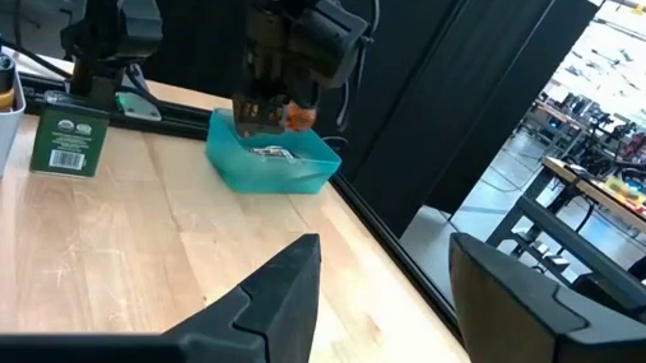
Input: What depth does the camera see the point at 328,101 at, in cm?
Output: 149.5cm.
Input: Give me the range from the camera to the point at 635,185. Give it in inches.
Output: 106.4in.
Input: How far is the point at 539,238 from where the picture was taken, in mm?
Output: 2880mm.
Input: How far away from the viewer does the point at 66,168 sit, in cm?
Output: 44.6cm.
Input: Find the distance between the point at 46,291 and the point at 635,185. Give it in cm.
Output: 335.2cm.
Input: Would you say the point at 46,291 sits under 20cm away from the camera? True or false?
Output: False.
